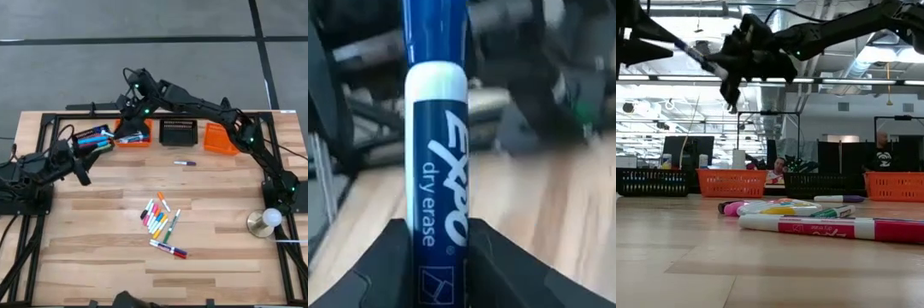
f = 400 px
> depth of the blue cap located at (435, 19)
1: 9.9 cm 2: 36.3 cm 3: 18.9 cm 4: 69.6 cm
1: 9.9 cm
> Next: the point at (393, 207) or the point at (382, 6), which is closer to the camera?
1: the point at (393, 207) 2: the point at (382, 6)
2: the point at (382, 6)
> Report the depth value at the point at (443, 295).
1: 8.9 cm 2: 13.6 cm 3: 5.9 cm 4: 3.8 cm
1: 8.9 cm
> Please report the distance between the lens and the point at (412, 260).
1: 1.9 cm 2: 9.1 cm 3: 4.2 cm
2: 9.1 cm
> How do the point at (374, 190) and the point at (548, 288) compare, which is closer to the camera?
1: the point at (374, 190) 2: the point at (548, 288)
2: the point at (548, 288)
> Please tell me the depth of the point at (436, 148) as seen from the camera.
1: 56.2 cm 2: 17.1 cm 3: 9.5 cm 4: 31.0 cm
3: 9.5 cm
